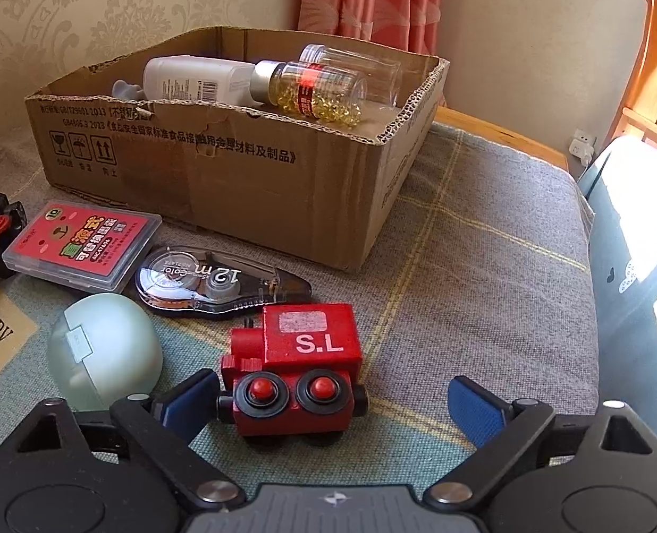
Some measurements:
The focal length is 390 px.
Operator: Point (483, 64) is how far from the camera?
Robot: 1152mm
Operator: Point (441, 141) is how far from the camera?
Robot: 345mm
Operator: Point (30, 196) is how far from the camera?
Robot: 242mm
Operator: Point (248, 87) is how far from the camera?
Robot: 302mm
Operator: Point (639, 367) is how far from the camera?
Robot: 503mm
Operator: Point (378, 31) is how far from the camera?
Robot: 880mm
